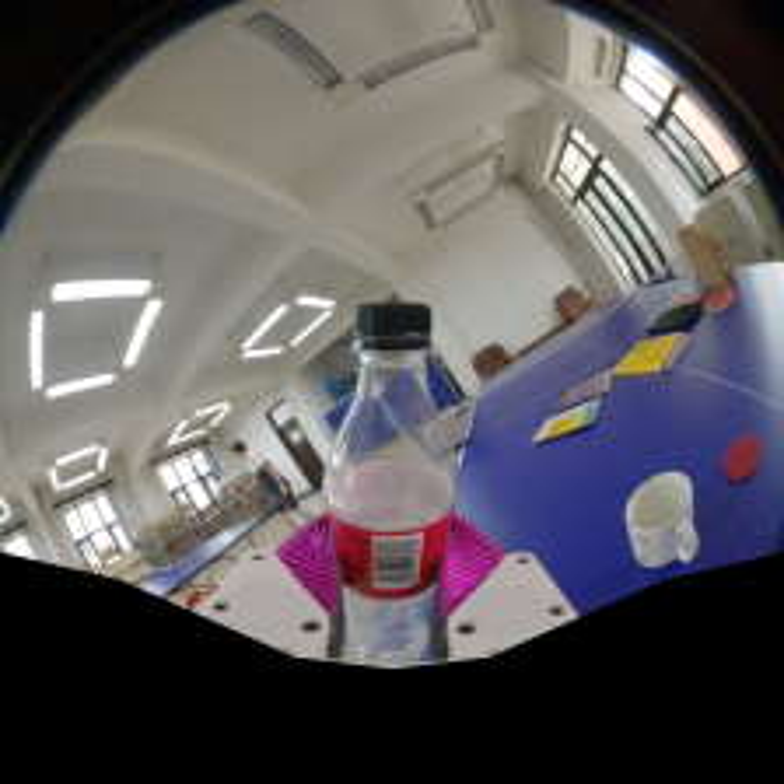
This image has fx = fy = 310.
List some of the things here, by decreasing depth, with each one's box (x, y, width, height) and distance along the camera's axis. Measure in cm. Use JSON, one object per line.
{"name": "brown leather chair", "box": [472, 343, 39, 39], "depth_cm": 572.0}
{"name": "brown leather chair", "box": [556, 287, 42, 35], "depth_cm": 504.8}
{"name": "gray notebook", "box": [556, 371, 56, 39], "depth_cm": 83.4}
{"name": "yellow blue book", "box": [532, 399, 70, 45], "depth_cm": 71.9}

